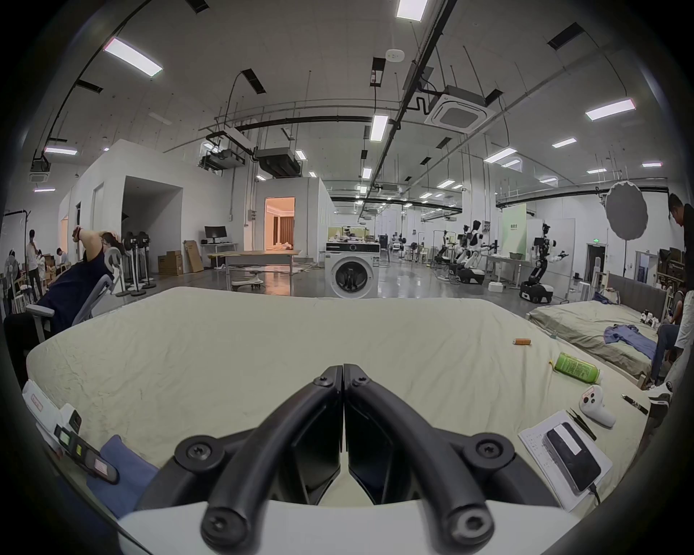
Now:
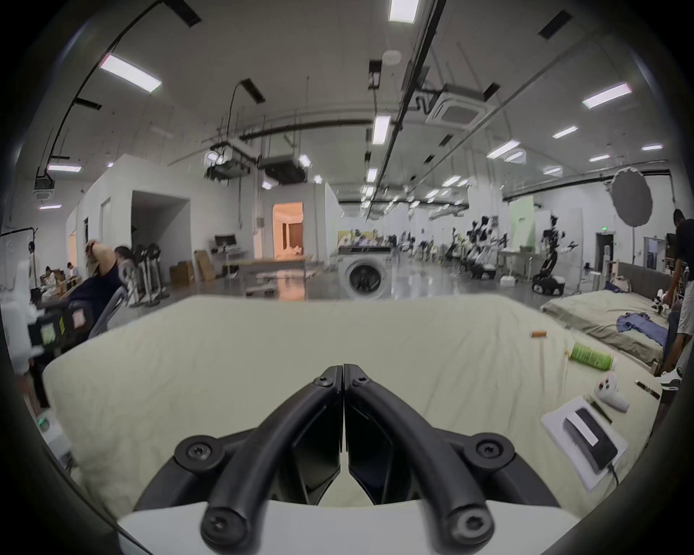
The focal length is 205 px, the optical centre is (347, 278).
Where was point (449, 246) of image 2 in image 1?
[439, 249]
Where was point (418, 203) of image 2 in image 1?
[411, 204]
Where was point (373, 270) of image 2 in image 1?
[360, 268]
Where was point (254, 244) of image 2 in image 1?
[244, 237]
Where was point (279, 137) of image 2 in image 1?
[276, 130]
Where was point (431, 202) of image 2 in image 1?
[425, 203]
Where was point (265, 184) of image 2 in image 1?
[258, 177]
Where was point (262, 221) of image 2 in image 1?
[253, 214]
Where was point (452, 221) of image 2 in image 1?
[443, 224]
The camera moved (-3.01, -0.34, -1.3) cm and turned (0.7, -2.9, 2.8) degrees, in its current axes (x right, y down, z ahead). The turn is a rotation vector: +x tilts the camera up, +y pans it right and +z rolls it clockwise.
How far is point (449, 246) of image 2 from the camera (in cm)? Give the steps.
In image 1: (439, 249)
Lens distortion: too large to triangulate
Depth by eye ≈ 759.4 cm
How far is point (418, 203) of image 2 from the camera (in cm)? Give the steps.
In image 1: (411, 204)
Lens distortion: small
Without the rotation = (411, 204) rotated by (-0.7, 2.9, -2.8) degrees = (419, 202)
Disparity in x = 419 - 418 = 1 px, too small to triangulate
Depth by eye ≈ 791.9 cm
